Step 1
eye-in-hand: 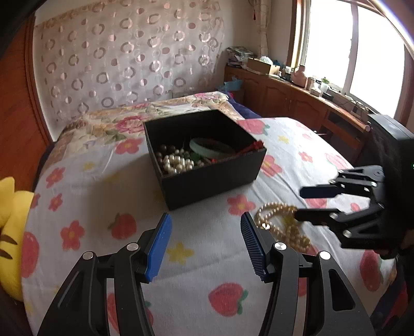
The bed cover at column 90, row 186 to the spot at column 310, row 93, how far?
158.0 cm

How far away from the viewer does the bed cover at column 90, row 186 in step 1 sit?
19.3 cm

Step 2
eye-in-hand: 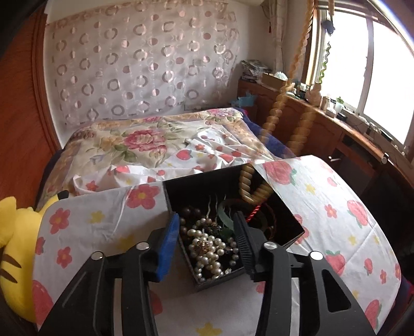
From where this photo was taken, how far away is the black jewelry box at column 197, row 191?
21.1 cm

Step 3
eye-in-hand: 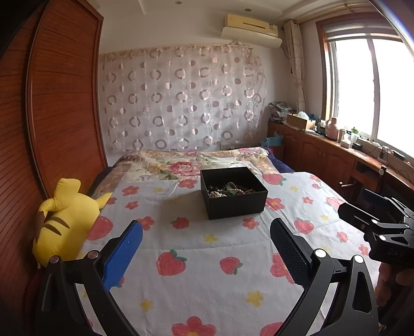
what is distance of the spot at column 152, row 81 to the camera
170.3 cm

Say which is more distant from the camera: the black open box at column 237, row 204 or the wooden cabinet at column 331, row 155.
the wooden cabinet

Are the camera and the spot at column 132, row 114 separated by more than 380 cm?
no

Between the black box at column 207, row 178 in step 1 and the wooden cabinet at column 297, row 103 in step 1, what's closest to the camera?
the black box

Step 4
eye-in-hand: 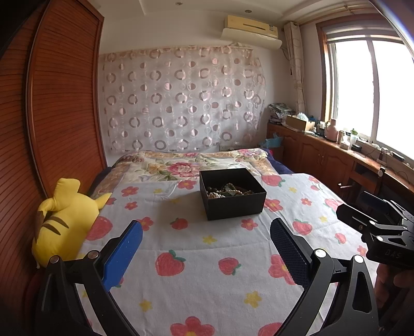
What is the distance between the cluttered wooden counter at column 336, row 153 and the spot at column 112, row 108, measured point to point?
262.2 cm

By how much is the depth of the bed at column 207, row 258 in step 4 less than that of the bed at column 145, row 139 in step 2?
64.6 cm

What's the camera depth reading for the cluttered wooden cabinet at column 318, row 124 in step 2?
105.0 cm

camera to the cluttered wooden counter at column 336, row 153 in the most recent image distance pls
107.4 cm

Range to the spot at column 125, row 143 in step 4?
198.5 cm

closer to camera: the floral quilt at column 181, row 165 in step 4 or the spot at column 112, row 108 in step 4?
the floral quilt at column 181, row 165 in step 4

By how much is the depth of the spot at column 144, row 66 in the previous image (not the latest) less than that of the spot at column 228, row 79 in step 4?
25.7 cm

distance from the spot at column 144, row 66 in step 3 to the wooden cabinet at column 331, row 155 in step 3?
235.5 cm

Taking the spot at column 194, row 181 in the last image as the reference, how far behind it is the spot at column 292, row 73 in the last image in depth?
121.8 cm

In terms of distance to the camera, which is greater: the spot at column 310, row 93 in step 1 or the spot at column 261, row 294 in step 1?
the spot at column 310, row 93 in step 1

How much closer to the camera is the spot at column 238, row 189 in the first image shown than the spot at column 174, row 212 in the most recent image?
13.9 cm

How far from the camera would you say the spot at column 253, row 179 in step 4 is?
38.0 cm

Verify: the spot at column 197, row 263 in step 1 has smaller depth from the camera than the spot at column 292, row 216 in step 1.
yes

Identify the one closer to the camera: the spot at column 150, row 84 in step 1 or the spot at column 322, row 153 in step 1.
the spot at column 322, row 153 in step 1

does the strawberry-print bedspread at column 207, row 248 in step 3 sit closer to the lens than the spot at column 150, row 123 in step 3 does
yes

